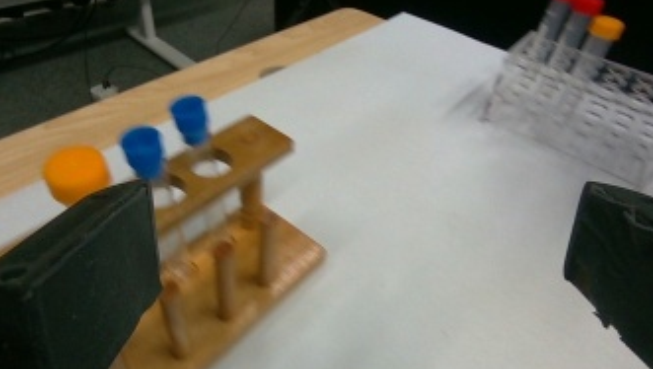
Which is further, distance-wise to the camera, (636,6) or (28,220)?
(636,6)

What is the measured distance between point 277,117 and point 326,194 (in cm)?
11.0

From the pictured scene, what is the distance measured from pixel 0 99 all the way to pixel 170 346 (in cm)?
158.6

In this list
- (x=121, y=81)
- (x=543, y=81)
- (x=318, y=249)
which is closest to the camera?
(x=318, y=249)

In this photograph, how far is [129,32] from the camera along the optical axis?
1771mm

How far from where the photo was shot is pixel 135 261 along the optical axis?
3.08 inches

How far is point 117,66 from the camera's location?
63.16 inches

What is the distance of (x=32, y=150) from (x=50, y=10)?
1903 mm

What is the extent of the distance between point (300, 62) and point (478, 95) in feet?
0.664

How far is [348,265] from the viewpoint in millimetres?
287

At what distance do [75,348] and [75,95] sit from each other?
1.645 metres

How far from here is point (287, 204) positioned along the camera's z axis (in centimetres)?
32.3

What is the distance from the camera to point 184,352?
0.213 metres

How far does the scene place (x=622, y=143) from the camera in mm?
376

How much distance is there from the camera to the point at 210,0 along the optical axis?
7.103 ft

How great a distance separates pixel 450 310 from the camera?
0.270m

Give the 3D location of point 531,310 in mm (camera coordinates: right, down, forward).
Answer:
(132, 81, 276)

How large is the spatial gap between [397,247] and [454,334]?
7.0 centimetres

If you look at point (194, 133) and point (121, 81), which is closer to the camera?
point (194, 133)

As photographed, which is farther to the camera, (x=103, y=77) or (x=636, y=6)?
(x=103, y=77)

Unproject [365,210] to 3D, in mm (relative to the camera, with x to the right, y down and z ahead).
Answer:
(30, 19, 327)

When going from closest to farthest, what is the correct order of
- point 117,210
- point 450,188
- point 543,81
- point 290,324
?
point 117,210 < point 290,324 < point 450,188 < point 543,81

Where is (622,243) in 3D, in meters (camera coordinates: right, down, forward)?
(0.050, 0.010, 0.073)
